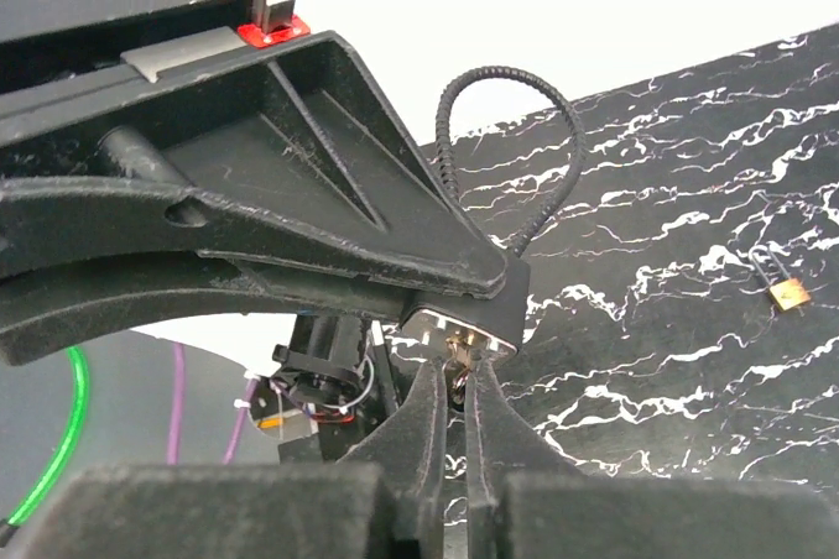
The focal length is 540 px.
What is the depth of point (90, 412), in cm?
56.1
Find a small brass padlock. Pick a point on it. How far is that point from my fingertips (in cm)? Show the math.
Where the fingertips would meet: pixel (458, 371), depth ≈ 14.9 cm
Small brass padlock: pixel (790, 296), depth ≈ 52.1 cm
Ahead = object depth − fingertip depth = 52.1 − 14.9 = 37.2 cm
Right of the fingertips ≈ 32.0 cm
Down from the fingertips ≈ -2.5 cm
Total distance = √(ahead² + right² + down²) = √(37.2² + 32.0² + (-2.5)²) = 49.1 cm
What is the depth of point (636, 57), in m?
0.664
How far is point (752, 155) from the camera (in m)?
0.603
